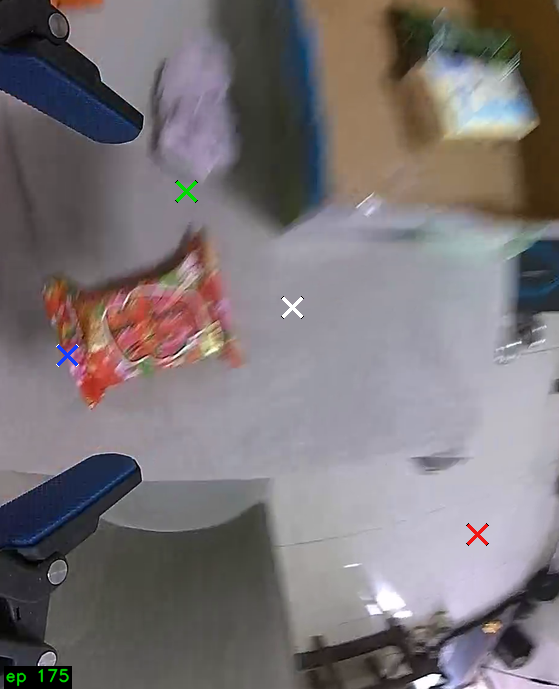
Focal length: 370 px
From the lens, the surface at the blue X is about 22.1 cm away.
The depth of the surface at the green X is 23.5 cm.
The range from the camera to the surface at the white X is 26.6 cm.
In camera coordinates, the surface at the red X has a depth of 140.2 cm.
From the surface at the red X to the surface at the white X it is 173.8 cm.
